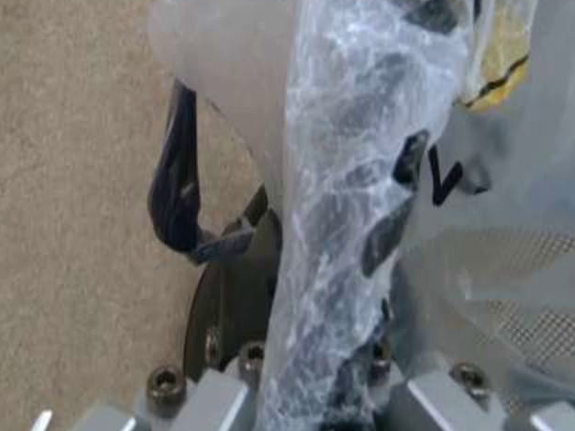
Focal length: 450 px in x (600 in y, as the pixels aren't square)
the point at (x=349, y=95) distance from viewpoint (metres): 0.086
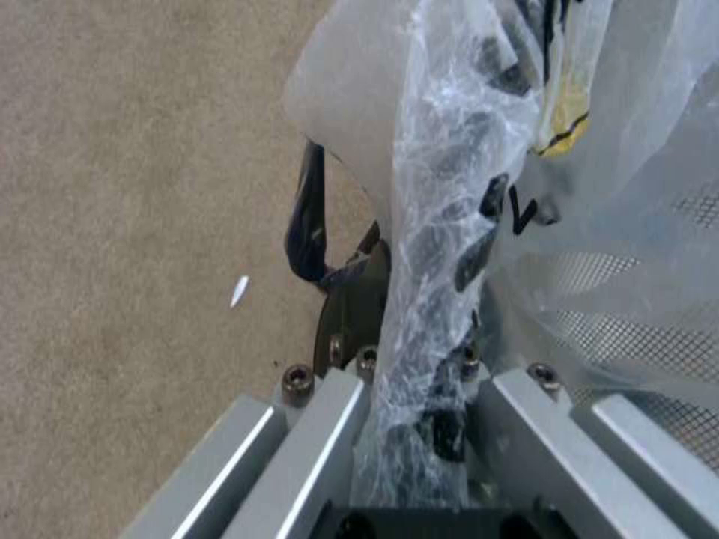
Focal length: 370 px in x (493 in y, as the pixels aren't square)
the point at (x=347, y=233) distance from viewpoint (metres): 0.423
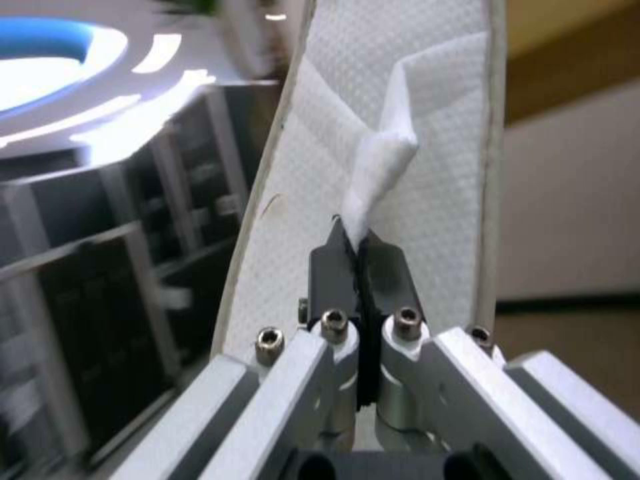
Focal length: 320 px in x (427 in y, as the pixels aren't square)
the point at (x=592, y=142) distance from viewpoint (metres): 1.013
